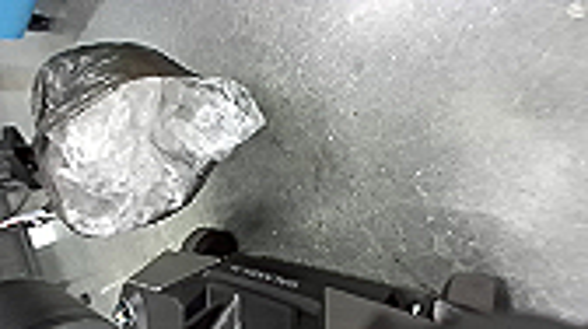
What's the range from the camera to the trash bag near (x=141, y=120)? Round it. about 43 cm
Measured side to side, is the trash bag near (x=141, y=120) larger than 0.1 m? yes
